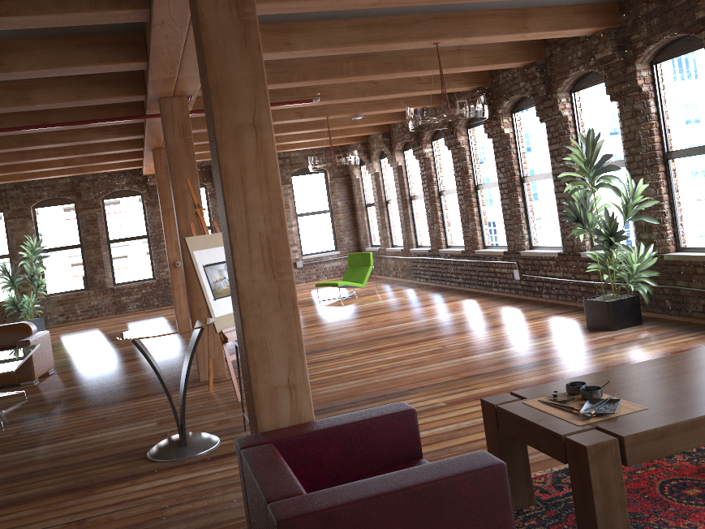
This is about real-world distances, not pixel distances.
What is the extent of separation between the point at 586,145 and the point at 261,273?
490 centimetres

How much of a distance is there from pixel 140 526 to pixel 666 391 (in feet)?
9.44

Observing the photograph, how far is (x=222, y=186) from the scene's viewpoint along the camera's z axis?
3448mm

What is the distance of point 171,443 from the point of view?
5.35m

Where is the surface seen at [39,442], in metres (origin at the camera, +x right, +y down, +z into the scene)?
(-2.69, 1.52, 6.24)

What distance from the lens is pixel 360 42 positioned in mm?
6667

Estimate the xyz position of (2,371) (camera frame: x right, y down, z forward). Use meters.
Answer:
(-3.29, 1.00, 6.80)

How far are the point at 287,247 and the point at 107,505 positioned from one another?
2196 millimetres

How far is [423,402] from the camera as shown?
5797 mm

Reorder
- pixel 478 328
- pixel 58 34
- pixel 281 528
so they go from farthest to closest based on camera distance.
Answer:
pixel 478 328 → pixel 58 34 → pixel 281 528

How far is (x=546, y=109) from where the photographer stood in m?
9.07

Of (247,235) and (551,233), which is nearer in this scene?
(247,235)

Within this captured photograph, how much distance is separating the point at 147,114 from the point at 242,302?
5537 millimetres

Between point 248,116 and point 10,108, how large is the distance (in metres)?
4.88

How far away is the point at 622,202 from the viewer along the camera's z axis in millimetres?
7268

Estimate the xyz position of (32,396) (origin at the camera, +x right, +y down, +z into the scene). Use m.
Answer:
(-3.69, 1.51, 8.35)

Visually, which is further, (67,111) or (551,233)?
(551,233)

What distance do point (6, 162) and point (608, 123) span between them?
8900 mm

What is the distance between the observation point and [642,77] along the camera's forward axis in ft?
24.4

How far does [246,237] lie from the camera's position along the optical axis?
3486 mm

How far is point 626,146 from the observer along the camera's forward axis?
307 inches

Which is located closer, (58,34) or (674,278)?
(58,34)

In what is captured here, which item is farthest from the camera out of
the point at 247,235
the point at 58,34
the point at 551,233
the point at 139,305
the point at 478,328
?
the point at 139,305
